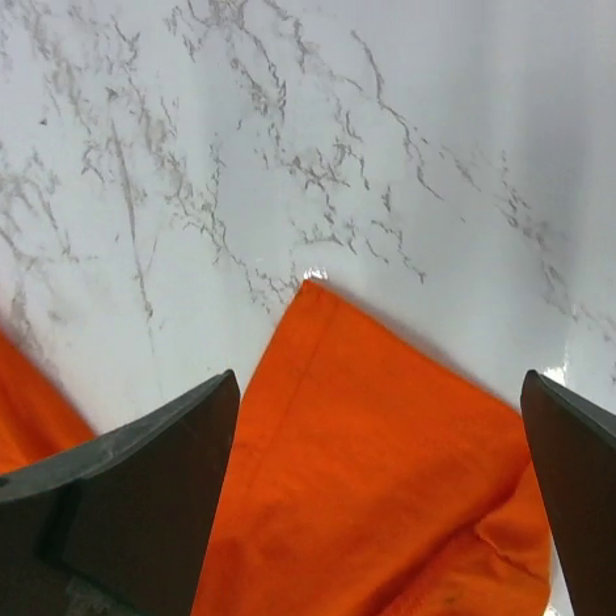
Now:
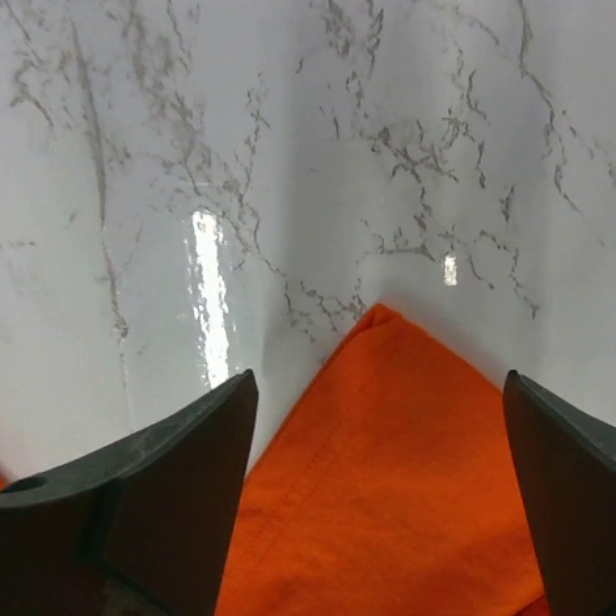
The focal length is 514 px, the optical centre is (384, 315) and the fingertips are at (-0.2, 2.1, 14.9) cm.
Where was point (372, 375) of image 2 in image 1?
[310, 335]
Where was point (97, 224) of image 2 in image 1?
[131, 241]
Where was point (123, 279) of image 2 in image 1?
[148, 276]
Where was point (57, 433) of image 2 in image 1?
[114, 387]
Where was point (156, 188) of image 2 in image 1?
[162, 214]
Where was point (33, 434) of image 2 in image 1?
[100, 388]
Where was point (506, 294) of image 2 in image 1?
[398, 265]
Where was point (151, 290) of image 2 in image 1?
[164, 282]
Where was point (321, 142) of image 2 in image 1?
[257, 171]
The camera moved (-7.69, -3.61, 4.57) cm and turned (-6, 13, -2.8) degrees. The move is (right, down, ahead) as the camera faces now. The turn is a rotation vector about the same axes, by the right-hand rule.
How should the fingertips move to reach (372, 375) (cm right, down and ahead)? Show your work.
In image 1: (310, 335)
Lens distortion: small
Without the rotation = (310, 335) rotated by (6, -13, 2.8) degrees = (185, 274)
Shift in x = 185 - 372 = -187 px
Pixels from centre = 185 - 384 = -199 px
Depth = (focal length × move right - pixels from centre × move ahead) / shift = (514 × (-7.69) - (-199) × 4.57) / (-187) = (-3952.66 - (-909.43)) / (-187) = -3043.23 / (-187) = 16.3 cm
Right of the camera = (x - centre x) × depth / focal length = (372 - 384) × 16.3 / 514 = -0.4 cm
Down from the camera = (y - centre y) × depth / focal length = (375 - 315) × 16.3 / 514 = 1.9 cm
Offset = (right, down, depth) - fingertips = (-0.4, 1.9, 16.3) - (-0.2, 2.1, 14.9) = (-0.2, -0.2, 1.4) cm
Between the fingers? maybe
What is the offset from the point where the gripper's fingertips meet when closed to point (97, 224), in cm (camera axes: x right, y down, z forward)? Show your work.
In image 1: (131, 241)
Lens distortion: small
Without the rotation = (131, 241) rotated by (6, -13, 2.8) degrees = (-38, 150)
Shift in x = -38 - 97 = -135 px
Pixels from centre = -38 - 384 = -422 px
Depth = (focal length × move right - pixels from centre × move ahead) / shift = (514 × (-7.69) - (-422) × 4.57) / (-135) = (-3952.66 - (-1928.54)) / (-135) = -2024.12 / (-135) = 15.0 cm
Right of the camera = (x - centre x) × depth / focal length = (97 - 384) × 15.0 / 514 = -8.4 cm
Down from the camera = (y - centre y) × depth / focal length = (224 - 315) × 15.0 / 514 = -2.7 cm
Offset = (right, down, depth) - fingertips = (-8.4, -2.7, 15.0) - (-0.2, 2.1, 14.9) = (-8.2, -4.8, 0.1) cm
Between the fingers? no
